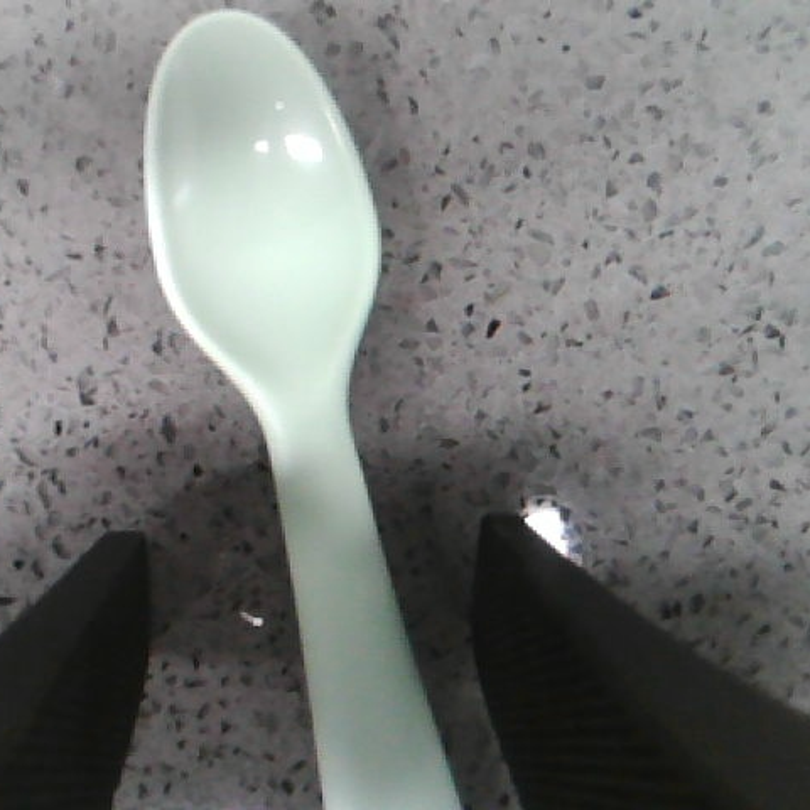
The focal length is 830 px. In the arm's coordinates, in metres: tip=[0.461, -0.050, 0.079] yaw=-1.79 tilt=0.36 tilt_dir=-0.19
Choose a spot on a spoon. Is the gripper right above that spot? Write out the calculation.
Spoon: pixel (262, 215)
Spot straight below the gripper: (311, 576)
Gap right in the picture ≈ -0.007 m
Gap up in the picture ≈ 0.051 m
Picture right, in the arm's axes = (cos(yaw), sin(yaw)) = (cos(-1.79), sin(-1.79)) = (-0.217, -0.976)
Picture up, in the arm's axes = (-sin(yaw), cos(yaw)) = (0.976, -0.217)
Move = gap right × picture right + gap up × picture up = -0.007 × (-0.217, -0.976) + 0.051 × (0.976, -0.217) = (0.051, -0.004) m
Goal = tip + move = (0.461, -0.050) + (0.051, -0.004) = (0.512, -0.054) m
Length of the move = √(0.051² + (-0.004)²) = 0.051 m
Lined up (within 0.02 m)? 0.051 ≥ 0.02, so no
